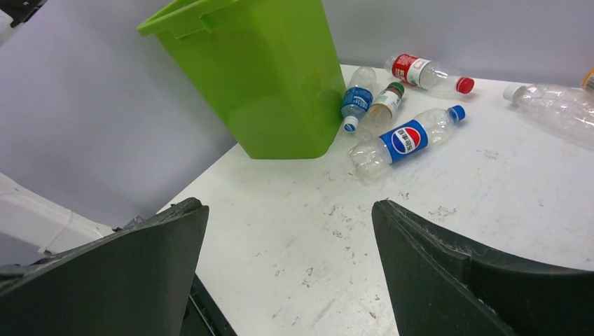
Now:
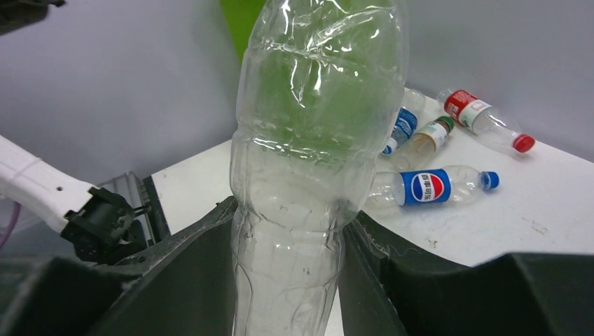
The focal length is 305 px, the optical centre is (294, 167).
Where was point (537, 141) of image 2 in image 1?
[476, 79]
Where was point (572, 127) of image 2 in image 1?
[501, 58]
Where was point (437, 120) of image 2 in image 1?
[387, 88]
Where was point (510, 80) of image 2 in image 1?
[439, 34]
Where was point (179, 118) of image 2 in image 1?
[165, 156]
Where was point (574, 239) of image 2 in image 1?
[520, 154]
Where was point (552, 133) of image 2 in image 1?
[488, 68]
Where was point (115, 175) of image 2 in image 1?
[127, 221]
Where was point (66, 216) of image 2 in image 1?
moved
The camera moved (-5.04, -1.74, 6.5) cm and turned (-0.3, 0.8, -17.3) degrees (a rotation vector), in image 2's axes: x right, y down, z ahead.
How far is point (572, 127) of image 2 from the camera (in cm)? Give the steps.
In image 1: (501, 58)
Lens distortion: small
Without the rotation = (501, 58) rotated by (0.3, -0.8, 17.3) degrees = (518, 123)
Parallax in x = 518 - 572 = -54 px
Pixels from centre = 518 - 294 = 224 px
Depth = (focal length · move right - pixels from centre · move ahead) / parallax = (305 · (-5.04) - 224 · 6.5) / (-54) = (-1537.2 - 1456) / (-54) = -2993.2 / (-54) = 55.4 cm
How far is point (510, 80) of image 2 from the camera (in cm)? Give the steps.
In image 1: (439, 34)
Lens distortion: small
Without the rotation = (439, 34) rotated by (0.3, -0.8, 17.3) degrees = (467, 81)
Parallax in x = 467 - 510 = -43 px
Pixels from centre = 467 - 294 = 173 px
Depth = (focal length · move right - pixels from centre · move ahead) / parallax = (305 · (-5.04) - 173 · 6.5) / (-43) = (-1537.2 - 1124.5) / (-43) = -2661.7 / (-43) = 61.9 cm
